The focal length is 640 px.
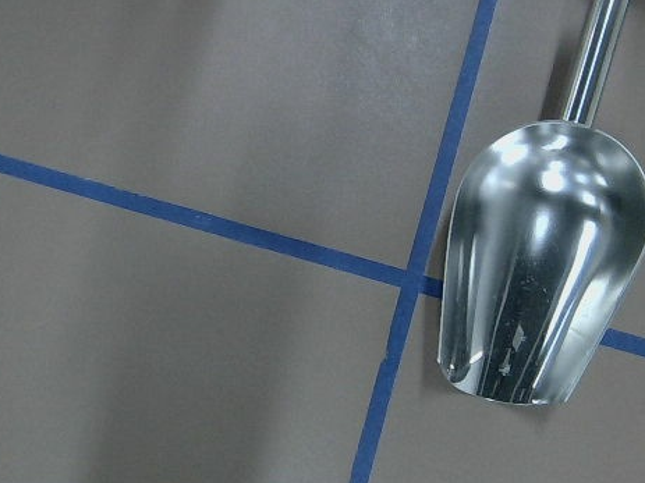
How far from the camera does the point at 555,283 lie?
0.319 m

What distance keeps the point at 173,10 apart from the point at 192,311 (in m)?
0.172

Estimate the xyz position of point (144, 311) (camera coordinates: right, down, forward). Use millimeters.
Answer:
(-96, 37, 348)

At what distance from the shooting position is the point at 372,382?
0.348m

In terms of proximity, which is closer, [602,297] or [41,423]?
[602,297]

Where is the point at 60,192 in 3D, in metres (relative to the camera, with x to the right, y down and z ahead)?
(-0.144, -0.027, 0.352)

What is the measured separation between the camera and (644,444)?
349 millimetres

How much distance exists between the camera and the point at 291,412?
1.133ft

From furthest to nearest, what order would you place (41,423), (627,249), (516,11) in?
(516,11) → (41,423) → (627,249)

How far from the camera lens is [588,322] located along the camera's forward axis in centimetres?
32.2

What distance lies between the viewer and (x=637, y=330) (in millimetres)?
355

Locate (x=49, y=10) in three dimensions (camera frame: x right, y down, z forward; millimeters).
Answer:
(-156, -132, 362)

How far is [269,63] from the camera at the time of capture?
0.363 m

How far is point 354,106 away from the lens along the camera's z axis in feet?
1.187

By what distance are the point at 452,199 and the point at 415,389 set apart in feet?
0.345

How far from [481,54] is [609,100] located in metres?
0.077

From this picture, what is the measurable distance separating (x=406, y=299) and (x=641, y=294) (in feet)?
0.425

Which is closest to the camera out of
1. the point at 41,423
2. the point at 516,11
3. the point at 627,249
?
the point at 627,249

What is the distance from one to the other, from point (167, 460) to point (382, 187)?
185 mm

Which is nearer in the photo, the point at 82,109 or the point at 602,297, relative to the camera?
the point at 602,297

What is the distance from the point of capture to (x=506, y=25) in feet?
1.211

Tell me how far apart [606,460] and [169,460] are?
23.1 centimetres

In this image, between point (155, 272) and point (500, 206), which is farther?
point (155, 272)
